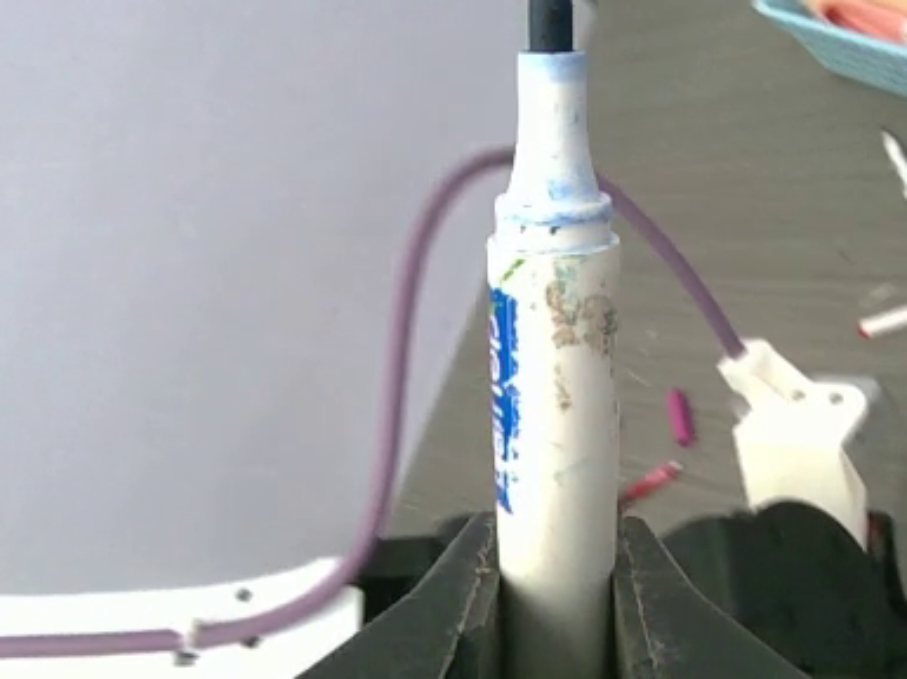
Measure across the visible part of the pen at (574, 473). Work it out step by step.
Actual span ≈ 1.5 cm
Edges: (496, 474), (619, 473)
Apparent span = √((619 - 496)² + (474 - 473)²) = 123 px
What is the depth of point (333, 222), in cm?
85.6
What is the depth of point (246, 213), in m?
0.80
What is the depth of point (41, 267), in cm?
70.9
